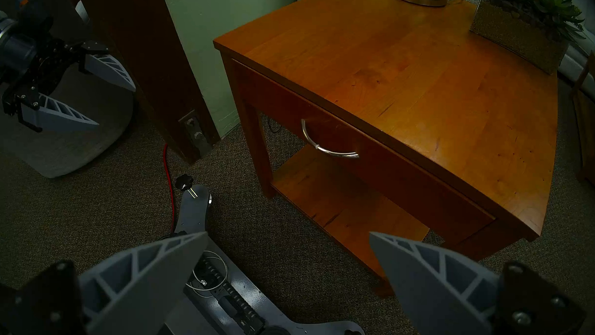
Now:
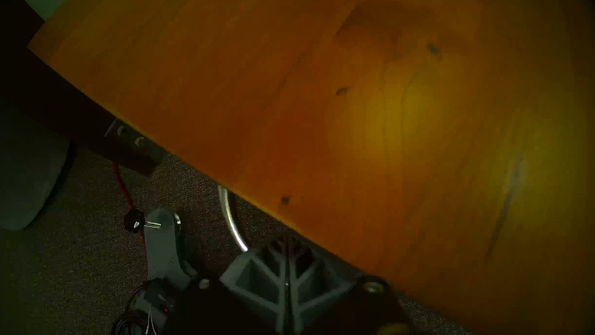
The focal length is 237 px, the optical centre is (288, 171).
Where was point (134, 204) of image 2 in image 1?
[172, 182]
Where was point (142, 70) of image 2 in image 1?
[296, 71]
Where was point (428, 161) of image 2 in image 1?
[368, 100]
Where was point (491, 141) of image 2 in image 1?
[384, 100]
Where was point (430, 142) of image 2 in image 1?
[369, 98]
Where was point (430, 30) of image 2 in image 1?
[378, 78]
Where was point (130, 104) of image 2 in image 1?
[293, 78]
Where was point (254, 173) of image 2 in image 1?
[329, 96]
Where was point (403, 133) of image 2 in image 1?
[364, 95]
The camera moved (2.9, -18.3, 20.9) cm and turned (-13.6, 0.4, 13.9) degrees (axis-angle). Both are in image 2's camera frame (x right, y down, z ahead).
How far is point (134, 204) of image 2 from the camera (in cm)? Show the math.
Same point in image 1: (172, 182)
Lens distortion: too large to triangulate
Depth by eye ~ 77.8 cm
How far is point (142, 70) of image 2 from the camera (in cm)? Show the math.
Same point in image 1: (296, 71)
Lens distortion: too large to triangulate
Depth by eye ~ 9.8 cm
